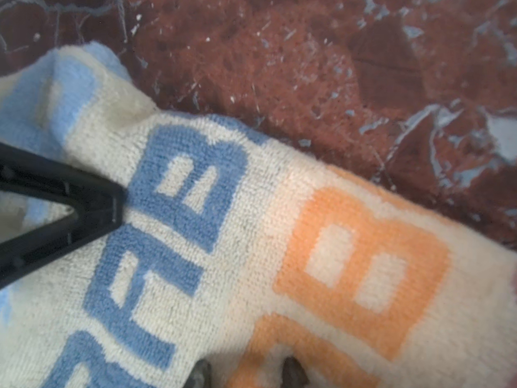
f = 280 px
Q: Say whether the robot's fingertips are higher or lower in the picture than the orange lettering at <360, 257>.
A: Lower.
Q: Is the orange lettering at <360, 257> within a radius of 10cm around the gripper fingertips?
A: Yes.
